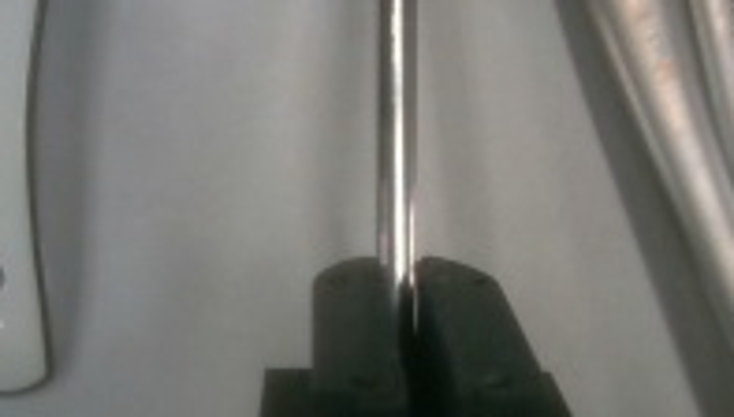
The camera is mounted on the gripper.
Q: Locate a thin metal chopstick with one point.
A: (396,46)
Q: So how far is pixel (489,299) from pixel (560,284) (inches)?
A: 2.2 in.
